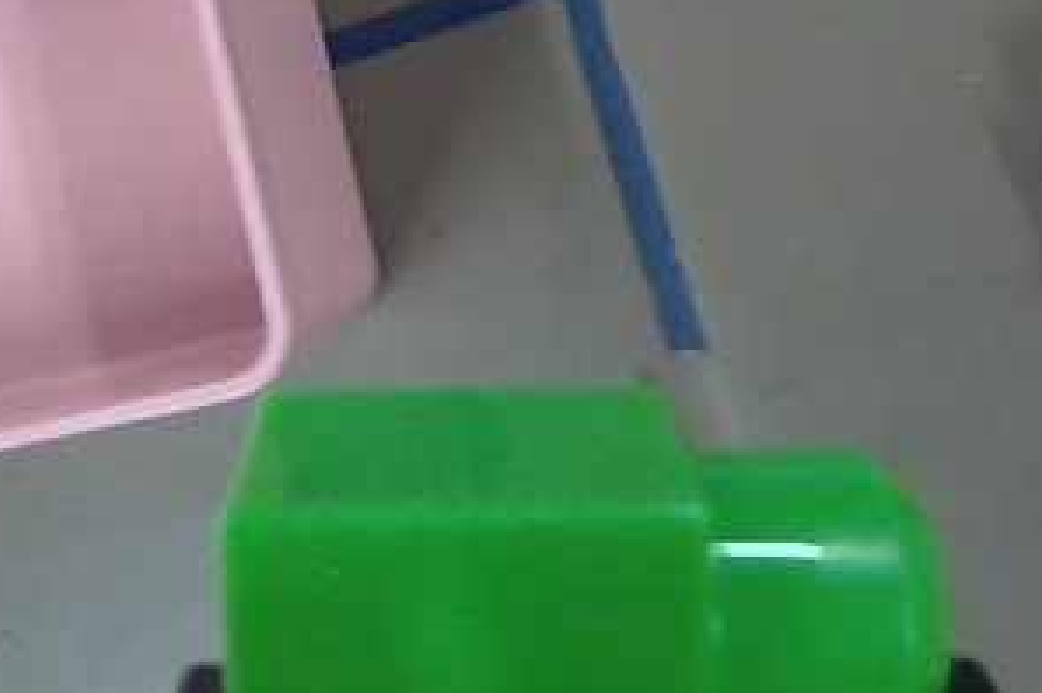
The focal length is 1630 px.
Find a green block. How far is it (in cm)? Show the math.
Pixel: (515, 624)
Opposite edges: (229, 691), (938, 691)
Size in pixels = 938 - 229 = 709 px
Real size: about 5.8 cm
Depth = focal length * real size / size in pixels = 1630 * 5.8 / 709 = 13.3 cm
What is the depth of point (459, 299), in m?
0.434
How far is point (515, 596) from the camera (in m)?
0.122
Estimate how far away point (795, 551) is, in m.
0.131
